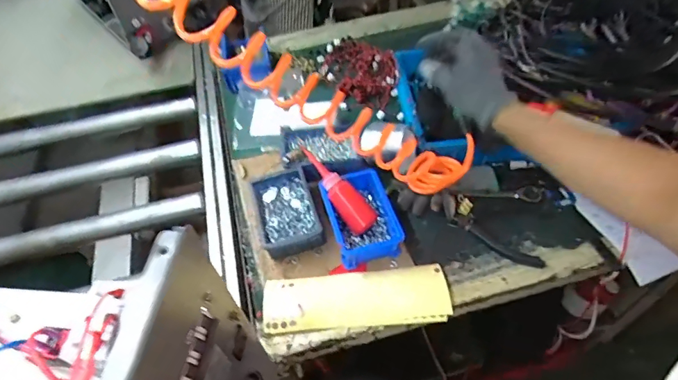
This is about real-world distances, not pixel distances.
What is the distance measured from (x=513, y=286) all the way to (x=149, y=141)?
103.1 cm

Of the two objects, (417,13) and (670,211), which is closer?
(670,211)

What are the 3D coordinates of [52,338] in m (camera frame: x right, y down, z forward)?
(-0.240, 0.125, 0.359)

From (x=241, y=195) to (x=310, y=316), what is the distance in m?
0.265

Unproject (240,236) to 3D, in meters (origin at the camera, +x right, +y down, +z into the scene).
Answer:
(-0.166, 0.078, 0.722)

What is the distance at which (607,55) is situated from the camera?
2.503ft

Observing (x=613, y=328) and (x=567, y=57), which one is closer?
(x=567, y=57)

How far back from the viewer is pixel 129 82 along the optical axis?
1106mm

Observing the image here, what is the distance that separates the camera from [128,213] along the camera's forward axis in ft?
2.612

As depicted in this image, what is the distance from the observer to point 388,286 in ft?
2.104

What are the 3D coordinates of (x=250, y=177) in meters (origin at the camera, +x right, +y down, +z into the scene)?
(-0.164, -0.024, 0.795)

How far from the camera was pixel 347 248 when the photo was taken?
25.69 inches

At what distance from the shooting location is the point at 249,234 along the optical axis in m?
0.712

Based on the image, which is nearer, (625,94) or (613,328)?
(625,94)

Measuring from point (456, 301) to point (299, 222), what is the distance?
271 mm

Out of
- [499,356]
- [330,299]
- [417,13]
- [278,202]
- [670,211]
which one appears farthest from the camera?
[417,13]

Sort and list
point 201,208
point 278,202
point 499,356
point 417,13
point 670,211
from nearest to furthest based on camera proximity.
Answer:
point 670,211 → point 278,202 → point 201,208 → point 499,356 → point 417,13

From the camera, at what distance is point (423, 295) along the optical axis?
0.630 metres

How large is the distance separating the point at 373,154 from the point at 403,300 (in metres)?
0.217

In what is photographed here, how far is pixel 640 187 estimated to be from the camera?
0.427m

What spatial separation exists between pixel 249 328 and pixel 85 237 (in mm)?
404

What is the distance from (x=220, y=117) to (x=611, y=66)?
2.469 ft

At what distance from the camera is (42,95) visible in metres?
1.099
